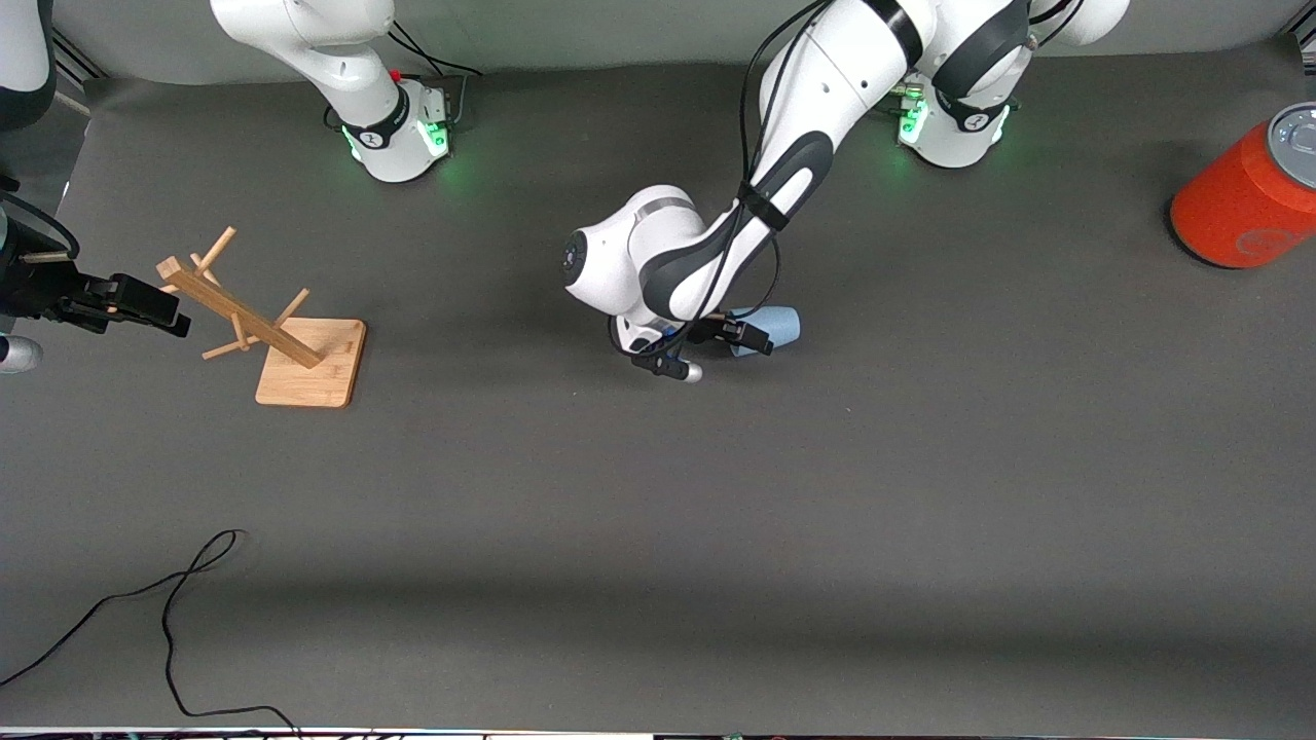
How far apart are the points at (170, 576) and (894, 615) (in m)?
1.089
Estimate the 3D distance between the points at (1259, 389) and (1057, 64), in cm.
69.2
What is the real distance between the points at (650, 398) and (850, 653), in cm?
48.0
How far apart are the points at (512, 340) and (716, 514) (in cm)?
44.9
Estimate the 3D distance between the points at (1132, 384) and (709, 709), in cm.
82.8
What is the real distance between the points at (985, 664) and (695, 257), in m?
0.713
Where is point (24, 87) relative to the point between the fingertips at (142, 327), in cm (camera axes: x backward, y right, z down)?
24.3, 10.9, -14.2
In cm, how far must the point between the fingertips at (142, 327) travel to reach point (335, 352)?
45.0
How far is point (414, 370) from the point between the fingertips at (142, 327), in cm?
46.2
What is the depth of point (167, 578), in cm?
102.3
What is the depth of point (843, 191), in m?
1.220
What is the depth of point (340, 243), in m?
1.224
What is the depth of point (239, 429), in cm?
110.8
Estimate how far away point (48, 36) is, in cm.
46.5
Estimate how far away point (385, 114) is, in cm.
113.3
